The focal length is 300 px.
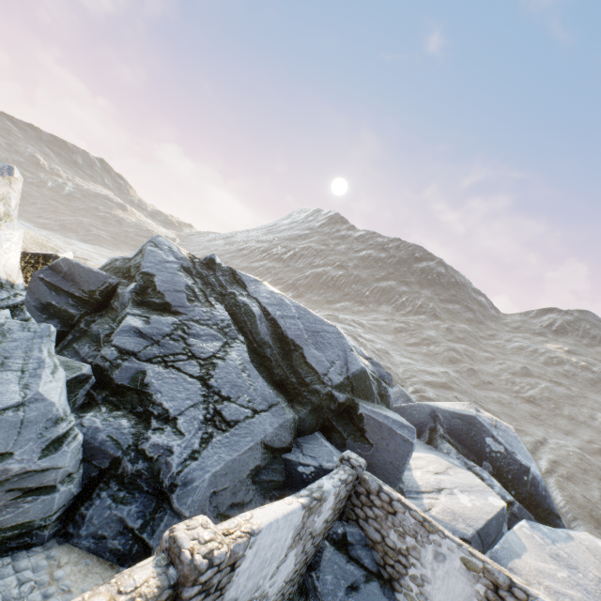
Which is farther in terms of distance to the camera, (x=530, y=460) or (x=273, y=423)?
(x=530, y=460)

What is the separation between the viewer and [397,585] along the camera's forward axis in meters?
7.66

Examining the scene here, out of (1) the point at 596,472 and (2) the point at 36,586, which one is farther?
(1) the point at 596,472

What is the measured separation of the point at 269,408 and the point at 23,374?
5.99m

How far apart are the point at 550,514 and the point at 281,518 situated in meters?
14.7

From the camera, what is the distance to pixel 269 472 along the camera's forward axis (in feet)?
30.4

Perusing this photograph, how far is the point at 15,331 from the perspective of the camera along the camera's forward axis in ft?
24.1

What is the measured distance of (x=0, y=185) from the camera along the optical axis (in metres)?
11.5

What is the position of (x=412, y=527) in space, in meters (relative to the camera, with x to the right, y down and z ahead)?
(2.92, 5.90, 7.82)

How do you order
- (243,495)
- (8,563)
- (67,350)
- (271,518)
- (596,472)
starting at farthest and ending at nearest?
1. (596,472)
2. (67,350)
3. (243,495)
4. (8,563)
5. (271,518)

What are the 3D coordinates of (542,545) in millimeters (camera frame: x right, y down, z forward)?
(8103, 8198, 10070)

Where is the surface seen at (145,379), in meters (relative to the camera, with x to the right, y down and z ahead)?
(-4.38, 2.24, 8.48)

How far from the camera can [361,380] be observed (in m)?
13.3

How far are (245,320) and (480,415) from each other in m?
13.7

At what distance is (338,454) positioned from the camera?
34.3 ft

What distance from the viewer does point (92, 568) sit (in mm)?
6156

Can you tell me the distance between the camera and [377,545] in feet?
26.5

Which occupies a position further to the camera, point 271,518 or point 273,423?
point 273,423

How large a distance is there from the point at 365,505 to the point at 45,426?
26.1ft

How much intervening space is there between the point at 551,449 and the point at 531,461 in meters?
25.4

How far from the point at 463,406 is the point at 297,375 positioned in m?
11.0

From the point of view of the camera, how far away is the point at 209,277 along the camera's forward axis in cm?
1427

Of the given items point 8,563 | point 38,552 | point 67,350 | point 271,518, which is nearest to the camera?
point 271,518
